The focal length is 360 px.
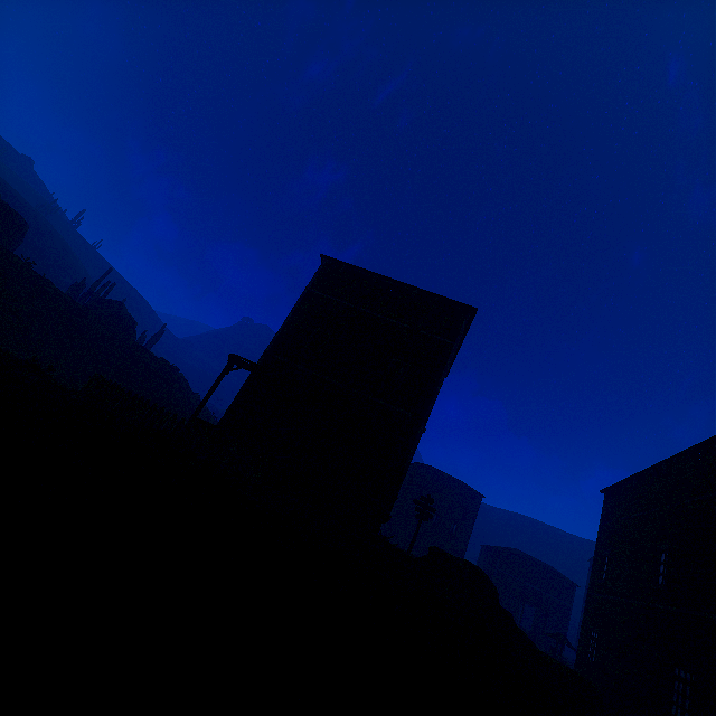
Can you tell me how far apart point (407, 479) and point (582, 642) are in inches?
917

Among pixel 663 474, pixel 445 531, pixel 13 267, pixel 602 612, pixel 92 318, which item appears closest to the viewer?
pixel 663 474

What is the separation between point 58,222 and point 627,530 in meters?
92.9

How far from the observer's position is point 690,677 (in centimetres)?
1131

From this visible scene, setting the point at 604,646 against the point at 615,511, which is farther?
the point at 615,511

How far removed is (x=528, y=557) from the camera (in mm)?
40125

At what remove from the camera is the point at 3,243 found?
29.5m

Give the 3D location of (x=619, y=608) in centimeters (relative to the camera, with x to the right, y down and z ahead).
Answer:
(1226, 1173, 1680)

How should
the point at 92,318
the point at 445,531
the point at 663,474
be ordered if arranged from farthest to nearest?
the point at 445,531 → the point at 92,318 → the point at 663,474

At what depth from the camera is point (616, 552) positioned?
18859mm

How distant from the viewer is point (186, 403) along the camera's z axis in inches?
1247

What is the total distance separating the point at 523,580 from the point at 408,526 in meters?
13.6

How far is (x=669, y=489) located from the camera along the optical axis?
15883 mm

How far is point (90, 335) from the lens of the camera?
26969 millimetres

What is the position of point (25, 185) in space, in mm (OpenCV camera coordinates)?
(-58977, -30628, 63438)

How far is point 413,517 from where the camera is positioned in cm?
3862

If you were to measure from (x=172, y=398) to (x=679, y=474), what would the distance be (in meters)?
32.5

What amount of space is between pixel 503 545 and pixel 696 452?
7653cm

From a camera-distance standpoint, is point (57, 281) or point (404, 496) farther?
point (57, 281)

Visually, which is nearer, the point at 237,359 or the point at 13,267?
the point at 237,359

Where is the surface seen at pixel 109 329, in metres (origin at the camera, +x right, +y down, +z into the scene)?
(-20.72, -2.37, 29.80)

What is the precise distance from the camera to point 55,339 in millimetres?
23484

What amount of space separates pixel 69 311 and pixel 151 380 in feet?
24.3
